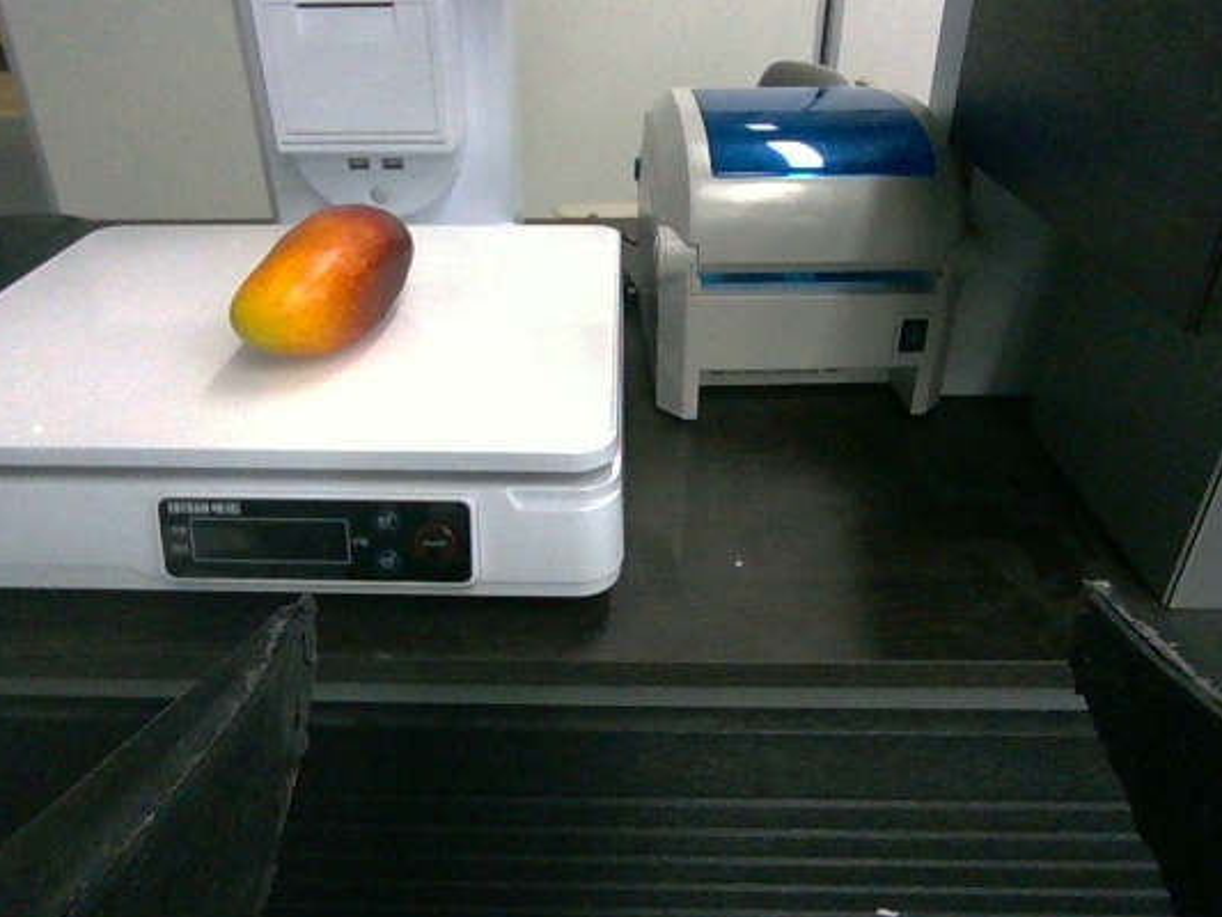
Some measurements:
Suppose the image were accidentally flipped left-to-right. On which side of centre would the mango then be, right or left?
right
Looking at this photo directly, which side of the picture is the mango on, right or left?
left
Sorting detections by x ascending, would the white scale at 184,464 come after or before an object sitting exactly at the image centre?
before
